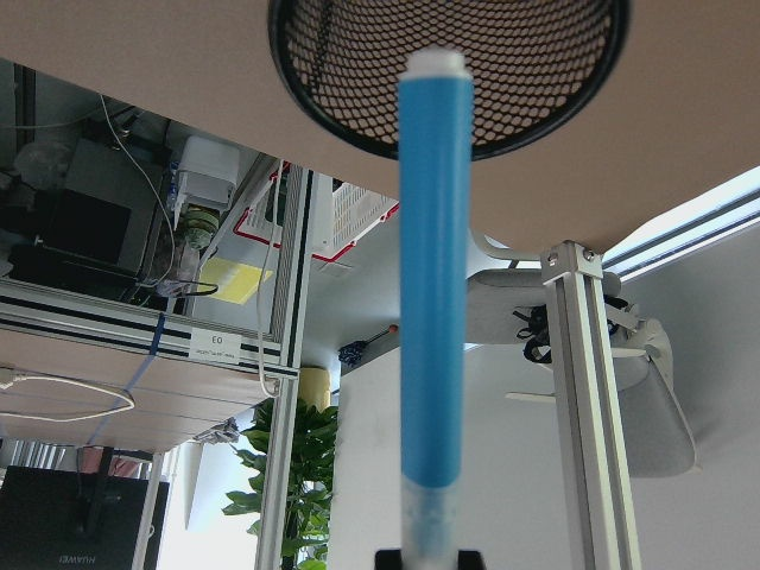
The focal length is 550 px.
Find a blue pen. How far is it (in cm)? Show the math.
Location: (434, 286)
Opposite edges: (400, 309), (464, 309)
Size in the image = 464 - 400 = 64 px
Physical size ~ 1.2 cm
Distance from the camera = focal length * physical size / size in the image = 550 * 1.2 / 64 = 10.3 cm
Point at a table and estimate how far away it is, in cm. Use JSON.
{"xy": [120, 61], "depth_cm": 27.6}
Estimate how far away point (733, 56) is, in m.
0.26
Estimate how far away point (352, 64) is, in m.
0.18
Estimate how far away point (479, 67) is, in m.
0.18
